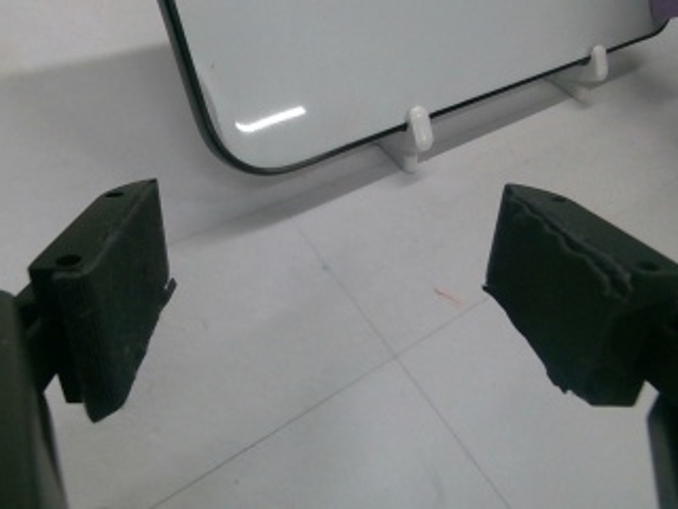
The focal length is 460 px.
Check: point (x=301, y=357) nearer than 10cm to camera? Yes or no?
No.
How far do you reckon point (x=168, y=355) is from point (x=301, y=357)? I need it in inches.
2in.
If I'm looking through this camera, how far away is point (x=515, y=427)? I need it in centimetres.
19cm.
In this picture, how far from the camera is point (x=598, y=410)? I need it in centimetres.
20cm.
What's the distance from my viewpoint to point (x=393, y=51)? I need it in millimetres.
229mm.
